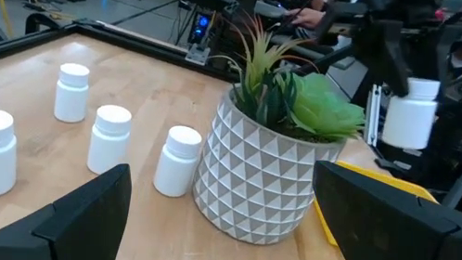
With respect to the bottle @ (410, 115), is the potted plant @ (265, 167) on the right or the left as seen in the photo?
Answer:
Left
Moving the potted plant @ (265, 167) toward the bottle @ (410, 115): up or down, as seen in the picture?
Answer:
Up
